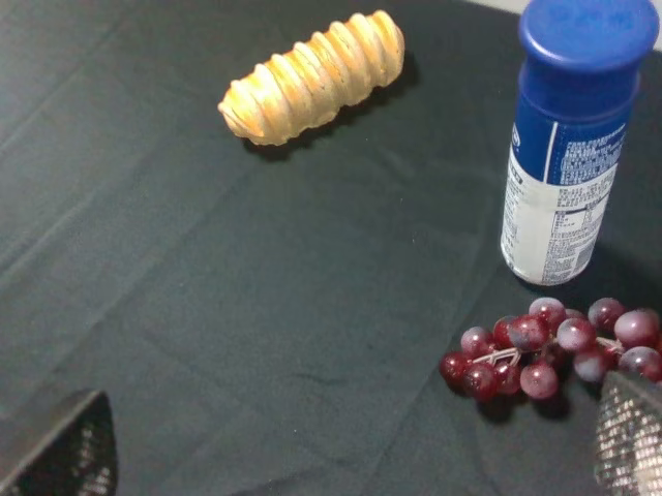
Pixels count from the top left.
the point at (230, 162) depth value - 19.2 inches
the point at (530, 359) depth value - 13.4 inches
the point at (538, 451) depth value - 13.0 inches
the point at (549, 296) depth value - 14.7 inches
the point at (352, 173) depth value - 18.0 inches
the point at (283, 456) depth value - 13.9 inches
